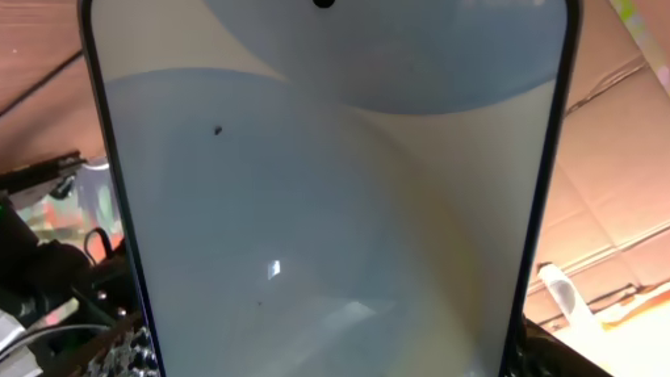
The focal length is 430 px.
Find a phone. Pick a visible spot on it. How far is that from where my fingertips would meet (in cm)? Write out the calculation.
Where the fingertips would meet: at (334, 334), depth ≈ 9.5 cm
Phone: at (326, 209), depth ≈ 7.8 cm
Forward = object depth - fingertip depth = 7.8 - 9.5 = -1.7 cm
Right of the fingertips ≈ -0.1 cm
Down from the fingertips ≈ -2.9 cm
Straight-line distance = sqrt(forward^2 + right^2 + down^2) = sqrt((-1.7)^2 + (-0.1)^2 + (-2.9)^2) = 3.4 cm
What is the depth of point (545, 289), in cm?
93.6
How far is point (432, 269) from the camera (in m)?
0.081
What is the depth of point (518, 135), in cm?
7.1
